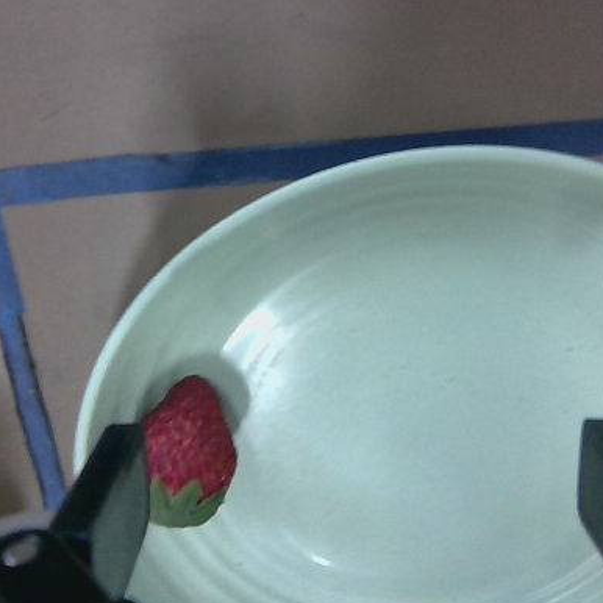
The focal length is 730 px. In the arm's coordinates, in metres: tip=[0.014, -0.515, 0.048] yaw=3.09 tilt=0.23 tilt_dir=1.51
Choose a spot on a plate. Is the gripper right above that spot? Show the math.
Plate: at (410, 324)
Where the gripper would land: (354, 330)
Offset right in the picture ≈ 0.015 m
Offset up in the picture ≈ 0.001 m
Picture right, in the arm's axes = (cos(yaw), sin(yaw)) = (cos(3.09), sin(3.09)) = (-0.999, 0.052)
Picture up, in the arm's axes = (-sin(yaw), cos(yaw)) = (-0.052, -0.999)
Move = offset right · picture right + offset up · picture up = 0.015 · (-0.999, 0.052) + 0.001 · (-0.052, -0.999) = (-0.015, 0.000) m
Goal = tip + move = (0.014, -0.515) + (-0.015, 0.000) = (-0.001, -0.515) m
Length of the move = √((-0.015)² + 0.000²) = 0.015 m
Lined up (within 0.02 m)? 0.015 < 0.02, so yes
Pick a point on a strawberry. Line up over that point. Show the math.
Strawberry: at (191, 453)
Where the gripper would land: (354, 330)
Offset right in the picture ≈ -0.043 m
Offset up in the picture ≈ -0.023 m
Picture right, in the arm's axes = (cos(yaw), sin(yaw)) = (cos(3.09), sin(3.09)) = (-0.999, 0.052)
Picture up, in the arm's axes = (-sin(yaw), cos(yaw)) = (-0.052, -0.999)
Move = offset right · picture right + offset up · picture up = -0.043 · (-0.999, 0.052) + (-0.023) · (-0.052, -0.999) = (0.044, 0.021) m
Goal = tip + move = (0.014, -0.515) + (0.044, 0.021) = (0.058, -0.494) m
Length of the move = √(0.044² + 0.021²) = 0.049 m
Lined up before the move (within 0.02 m)? 0.049 ≥ 0.02, so no
